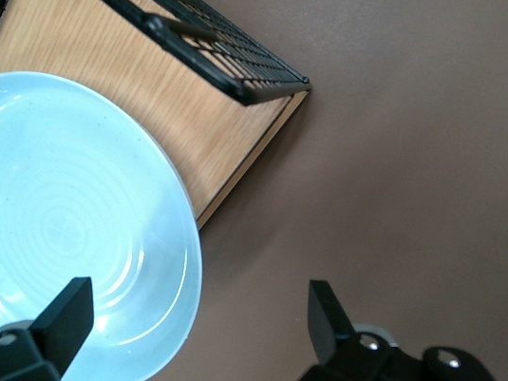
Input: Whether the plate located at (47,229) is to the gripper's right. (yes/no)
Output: no
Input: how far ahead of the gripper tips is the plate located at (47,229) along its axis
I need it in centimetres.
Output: 5.7 centimeters
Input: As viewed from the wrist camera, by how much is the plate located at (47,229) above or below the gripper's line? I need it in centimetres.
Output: up 0.9 centimeters
